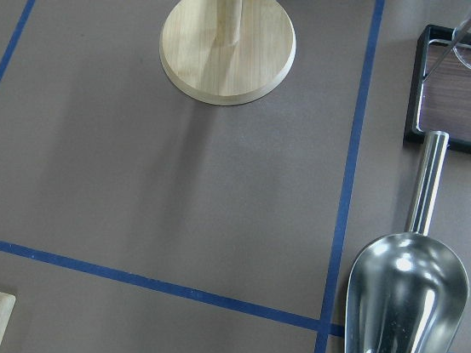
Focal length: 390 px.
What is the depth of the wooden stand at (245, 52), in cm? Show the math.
Actual span ≈ 14.7 cm
Opposite edges: (160, 52), (294, 52)
Span in the image = 294 - 160 = 134 px
Depth = focal length × actual span / span in the image = 390 × 14.7 / 134 = 42.8 cm
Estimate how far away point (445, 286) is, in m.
0.332
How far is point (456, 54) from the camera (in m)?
0.423
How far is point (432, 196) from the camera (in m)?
0.344
